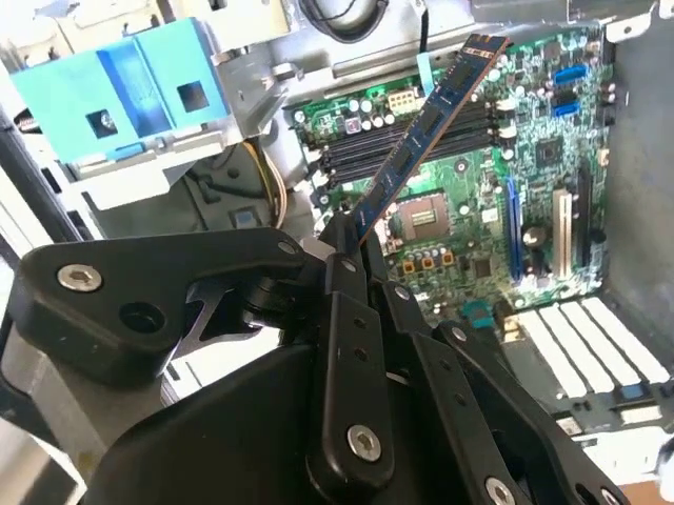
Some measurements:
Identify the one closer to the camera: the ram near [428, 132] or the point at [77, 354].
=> The point at [77, 354] is closer.
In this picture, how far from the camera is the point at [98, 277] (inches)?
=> Around 2.8 inches.
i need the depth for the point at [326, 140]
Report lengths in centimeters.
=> Close to 33.7 centimeters.
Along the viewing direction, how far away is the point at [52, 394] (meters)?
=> That's 0.065 meters.
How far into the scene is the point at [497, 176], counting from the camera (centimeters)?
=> I'd say 35.3 centimeters.
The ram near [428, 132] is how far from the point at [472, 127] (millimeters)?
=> approx 210 millimeters
